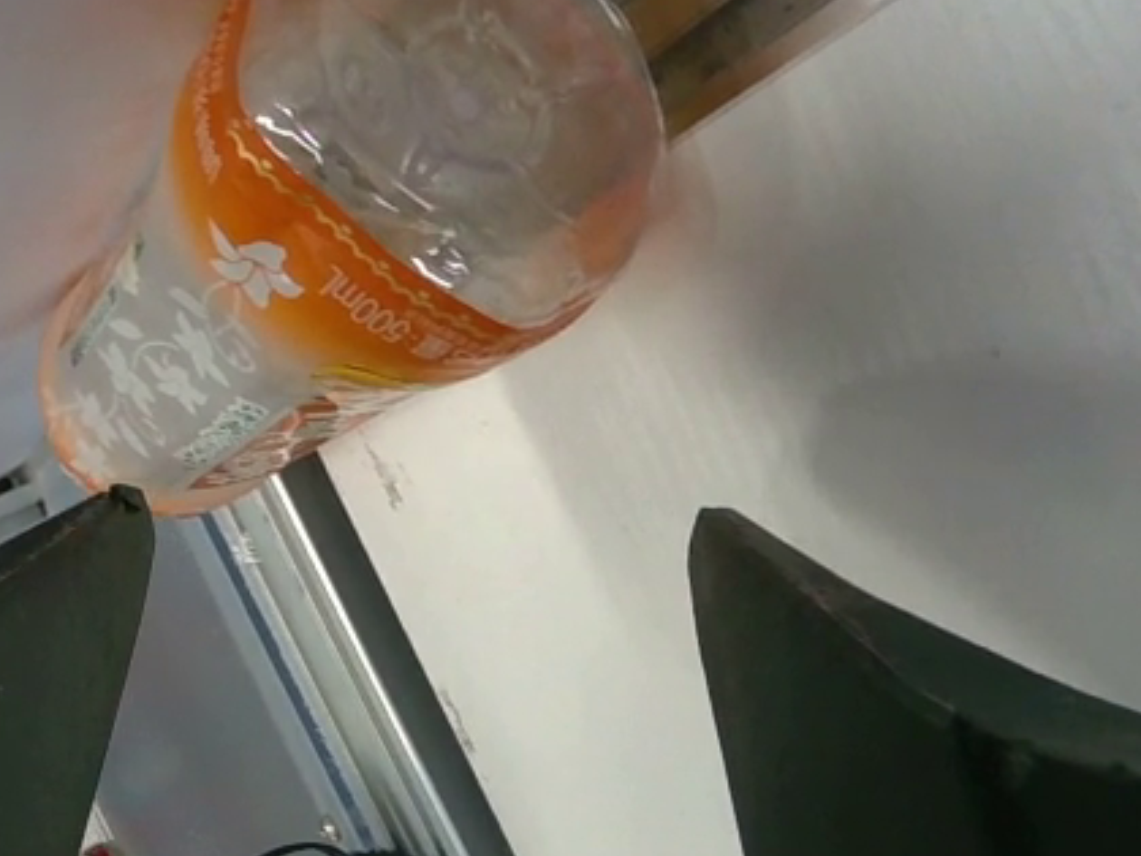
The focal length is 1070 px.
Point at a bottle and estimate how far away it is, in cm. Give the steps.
Location: (397, 194)
Endpoints: (172, 129), (547, 338)
Size in pixels = √((547 - 172)² + (338 - 129)²) = 429 px
Real size ≈ 5.7 cm
Depth = focal length · real size / size in pixels = 1070 · 5.7 / 429 = 14.2 cm
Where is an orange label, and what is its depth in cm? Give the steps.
Location: (313, 281)
Endpoints: (184, 89), (479, 370)
Size in pixels = √((479 - 184)² + (370 - 89)²) = 407 px
Real size ≈ 5.4 cm
Depth = focal length · real size / size in pixels = 1070 · 5.4 / 407 = 14.2 cm
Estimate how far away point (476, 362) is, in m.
0.147
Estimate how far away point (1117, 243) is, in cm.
11.4
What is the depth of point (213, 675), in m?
0.430
